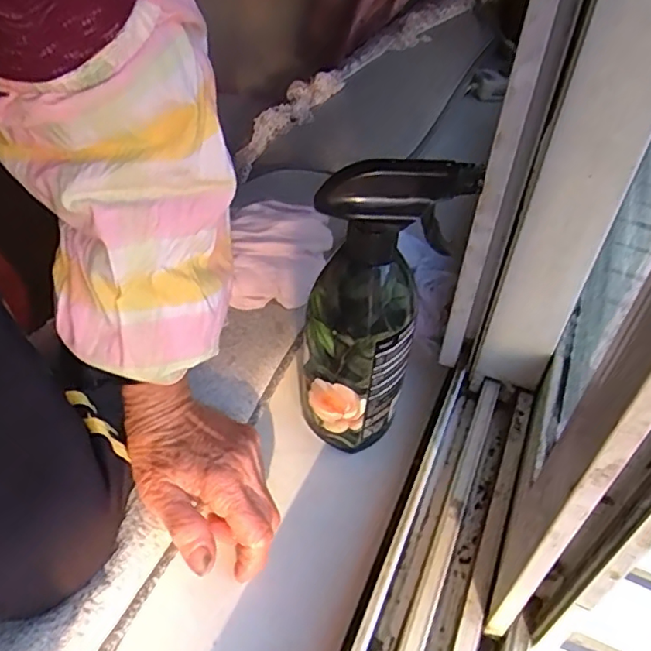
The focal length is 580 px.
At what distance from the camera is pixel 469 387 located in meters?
0.452

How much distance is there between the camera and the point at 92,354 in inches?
13.38

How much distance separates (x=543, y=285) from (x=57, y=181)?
1.007 feet

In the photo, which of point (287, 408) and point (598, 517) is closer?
point (598, 517)

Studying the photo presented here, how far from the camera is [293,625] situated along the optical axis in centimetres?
35.0

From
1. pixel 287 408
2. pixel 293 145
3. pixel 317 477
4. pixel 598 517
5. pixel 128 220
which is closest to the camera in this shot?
pixel 598 517

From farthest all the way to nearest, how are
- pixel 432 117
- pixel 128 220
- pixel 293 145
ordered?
pixel 432 117 → pixel 293 145 → pixel 128 220

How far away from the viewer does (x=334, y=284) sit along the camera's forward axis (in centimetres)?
34.7

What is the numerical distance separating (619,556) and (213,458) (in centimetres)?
22.4

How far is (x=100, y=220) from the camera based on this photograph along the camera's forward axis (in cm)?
29.4

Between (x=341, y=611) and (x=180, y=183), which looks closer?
(x=180, y=183)

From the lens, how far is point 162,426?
0.364 m

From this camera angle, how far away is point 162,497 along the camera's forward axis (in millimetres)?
340

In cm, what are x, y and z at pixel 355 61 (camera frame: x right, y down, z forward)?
(4.4, -38.9, 85.2)

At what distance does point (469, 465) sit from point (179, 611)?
20.6 centimetres

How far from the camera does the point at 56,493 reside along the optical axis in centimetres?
30.4

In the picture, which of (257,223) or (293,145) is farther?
(293,145)

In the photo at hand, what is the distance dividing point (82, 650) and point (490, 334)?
0.325 m

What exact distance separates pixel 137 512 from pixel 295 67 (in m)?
1.335

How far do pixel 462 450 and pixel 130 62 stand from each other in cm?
31.6

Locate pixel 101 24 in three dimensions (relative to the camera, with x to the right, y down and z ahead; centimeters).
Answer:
(-8.7, -11.8, 22.7)

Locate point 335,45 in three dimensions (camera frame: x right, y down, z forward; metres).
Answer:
(0.022, -0.600, 1.239)

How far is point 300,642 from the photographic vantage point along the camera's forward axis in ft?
1.127
